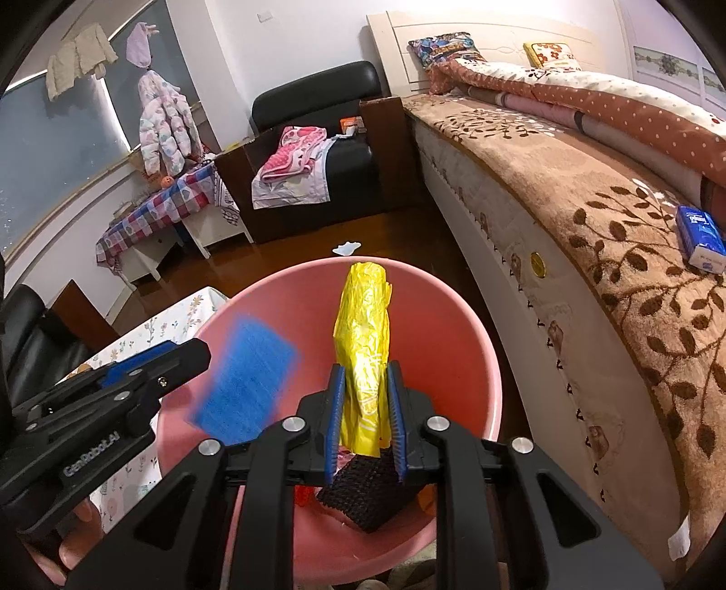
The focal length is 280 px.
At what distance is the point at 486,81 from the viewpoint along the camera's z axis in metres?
0.702

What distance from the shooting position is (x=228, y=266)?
1417mm

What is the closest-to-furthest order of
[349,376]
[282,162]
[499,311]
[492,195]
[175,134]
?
1. [349,376]
2. [492,195]
3. [499,311]
4. [282,162]
5. [175,134]

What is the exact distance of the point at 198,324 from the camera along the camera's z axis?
0.875 feet

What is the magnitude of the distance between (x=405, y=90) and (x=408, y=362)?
1716mm

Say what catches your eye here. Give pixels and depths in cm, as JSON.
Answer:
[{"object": "wooden floor", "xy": [409, 236], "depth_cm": 114.2}, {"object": "pink bucket", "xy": [454, 318], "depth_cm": 16.7}, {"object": "yellow plastic wrapper", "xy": [365, 331], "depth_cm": 12.9}]

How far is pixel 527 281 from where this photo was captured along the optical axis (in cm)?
39.6

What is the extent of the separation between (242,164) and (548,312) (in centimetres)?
132.7

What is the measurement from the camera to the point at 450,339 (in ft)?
0.578

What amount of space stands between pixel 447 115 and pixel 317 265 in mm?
792

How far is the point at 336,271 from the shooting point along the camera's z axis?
8.91 inches

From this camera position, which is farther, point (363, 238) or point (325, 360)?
point (363, 238)

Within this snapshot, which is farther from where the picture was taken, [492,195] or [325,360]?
[492,195]

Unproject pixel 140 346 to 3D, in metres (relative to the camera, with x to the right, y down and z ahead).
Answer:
(-0.291, 0.061, 0.275)

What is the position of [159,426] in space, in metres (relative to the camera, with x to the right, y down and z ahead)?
(-0.142, 0.088, 0.141)

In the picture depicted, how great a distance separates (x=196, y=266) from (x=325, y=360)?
1.690m

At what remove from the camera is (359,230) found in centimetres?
127.3

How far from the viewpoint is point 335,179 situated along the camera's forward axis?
1.168 meters
